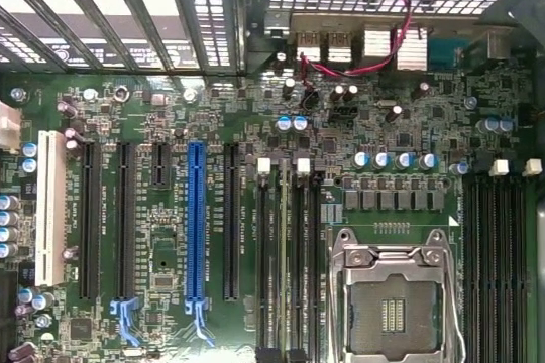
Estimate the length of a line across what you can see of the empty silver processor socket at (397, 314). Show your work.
Actual span ≈ 7.9 cm
Edge pixels: (327, 314), (457, 315)
Span in the image = √((457 − 327)² + (315 − 314)²) = 130 px
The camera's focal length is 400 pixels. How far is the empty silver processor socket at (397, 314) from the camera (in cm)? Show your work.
Distance from the camera = focal length × actual span ÷ span in the image = 400 × 7.9 ÷ 130 = 24.3 cm
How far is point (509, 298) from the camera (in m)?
0.238
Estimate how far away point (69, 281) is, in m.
0.231
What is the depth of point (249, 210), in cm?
23.7
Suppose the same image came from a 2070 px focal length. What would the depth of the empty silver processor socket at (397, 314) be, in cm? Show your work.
Distance from the camera = focal length × actual span ÷ span in the image = 2070 × 7.9 ÷ 130 = 125.8 cm
